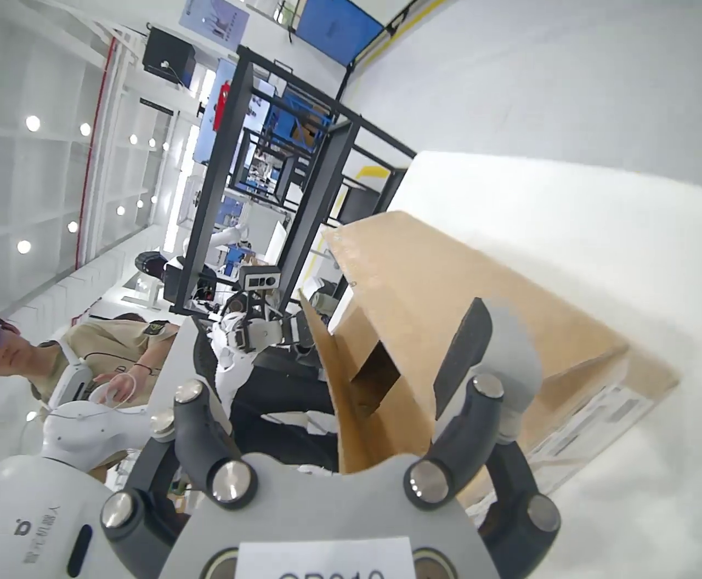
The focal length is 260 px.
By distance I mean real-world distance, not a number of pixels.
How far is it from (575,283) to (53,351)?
137.6 cm

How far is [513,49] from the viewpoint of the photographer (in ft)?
4.100

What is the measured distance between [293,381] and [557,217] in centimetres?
91.2

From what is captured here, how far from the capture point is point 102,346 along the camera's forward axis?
35.57 inches

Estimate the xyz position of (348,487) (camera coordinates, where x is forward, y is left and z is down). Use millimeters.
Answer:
(58, -2, 45)

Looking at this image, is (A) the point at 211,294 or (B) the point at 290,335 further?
(A) the point at 211,294

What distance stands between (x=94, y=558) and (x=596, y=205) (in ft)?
2.644

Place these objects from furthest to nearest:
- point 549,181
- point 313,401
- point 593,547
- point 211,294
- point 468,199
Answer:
1. point 211,294
2. point 313,401
3. point 468,199
4. point 549,181
5. point 593,547

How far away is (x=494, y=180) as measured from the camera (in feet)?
1.430

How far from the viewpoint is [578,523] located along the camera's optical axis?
0.225m

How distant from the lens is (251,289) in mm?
444

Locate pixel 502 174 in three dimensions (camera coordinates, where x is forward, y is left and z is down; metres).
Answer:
(0.422, -0.269, -0.188)

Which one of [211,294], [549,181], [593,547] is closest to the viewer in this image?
[593,547]

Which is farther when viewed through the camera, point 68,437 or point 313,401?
point 313,401

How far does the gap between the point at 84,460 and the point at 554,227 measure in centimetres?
82.8

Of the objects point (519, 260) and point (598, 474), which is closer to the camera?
point (598, 474)

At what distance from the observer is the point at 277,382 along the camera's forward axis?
0.956 metres

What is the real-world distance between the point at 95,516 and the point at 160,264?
1583mm

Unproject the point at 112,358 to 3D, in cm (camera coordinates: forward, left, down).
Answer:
(89.1, 78.6, 24.3)

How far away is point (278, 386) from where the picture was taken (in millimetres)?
954

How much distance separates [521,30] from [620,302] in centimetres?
180.6

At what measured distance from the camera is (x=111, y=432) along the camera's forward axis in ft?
1.558

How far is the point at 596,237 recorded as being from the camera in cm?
28.0
